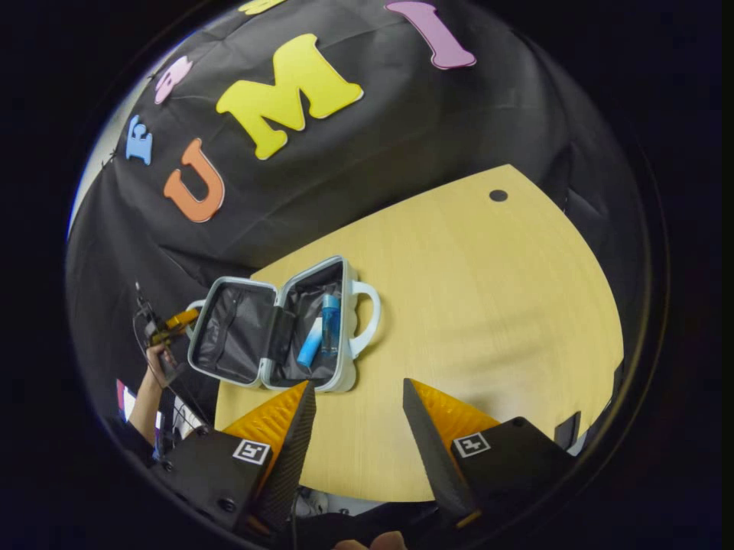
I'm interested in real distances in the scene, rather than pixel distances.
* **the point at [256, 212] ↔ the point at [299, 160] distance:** 26 centimeters.
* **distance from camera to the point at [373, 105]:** 45 centimeters.
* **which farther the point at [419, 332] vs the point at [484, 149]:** The point at [484, 149].
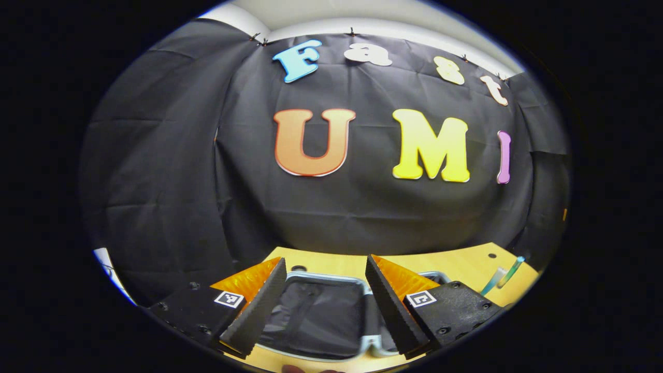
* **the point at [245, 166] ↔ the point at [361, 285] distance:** 63 centimeters.
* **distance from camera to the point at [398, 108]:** 53 centimeters.
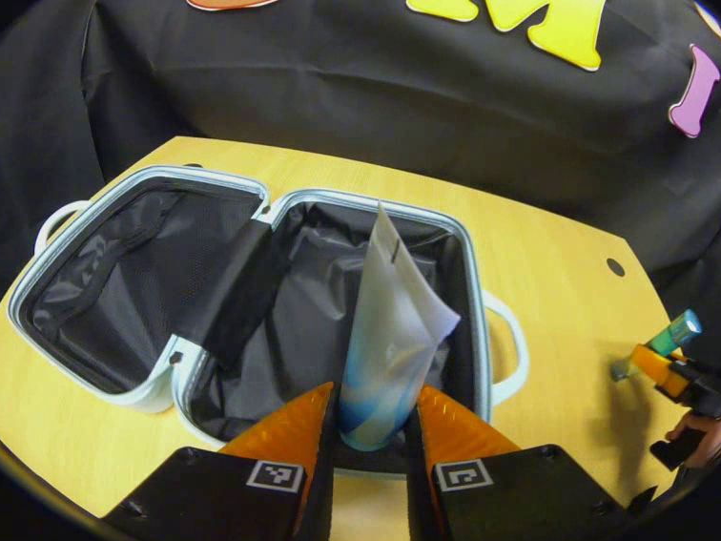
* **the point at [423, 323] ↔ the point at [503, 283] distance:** 37 centimeters.
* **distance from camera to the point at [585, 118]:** 38 centimeters.
